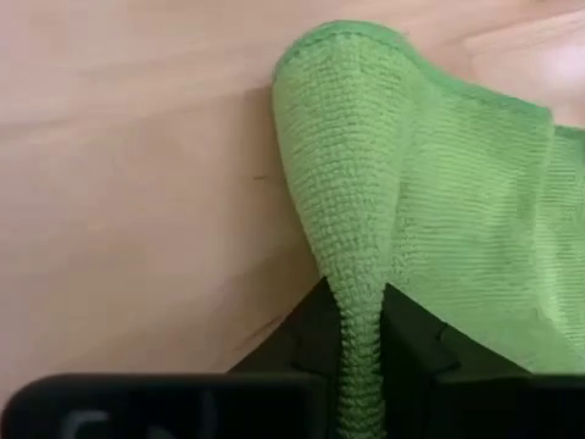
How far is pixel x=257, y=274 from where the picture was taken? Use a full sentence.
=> The estimated depth of pixel x=257, y=274 from the camera is 10.5 centimeters.
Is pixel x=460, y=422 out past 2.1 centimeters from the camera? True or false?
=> true
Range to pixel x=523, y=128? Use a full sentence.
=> The distance from the camera to pixel x=523, y=128 is 16.6 centimeters.
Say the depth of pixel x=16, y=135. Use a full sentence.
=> Pixel x=16, y=135 sits 8.5 centimeters from the camera.
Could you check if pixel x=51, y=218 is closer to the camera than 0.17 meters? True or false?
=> true
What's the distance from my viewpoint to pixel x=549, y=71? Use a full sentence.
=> The distance from the camera to pixel x=549, y=71 is 19.9 centimeters.
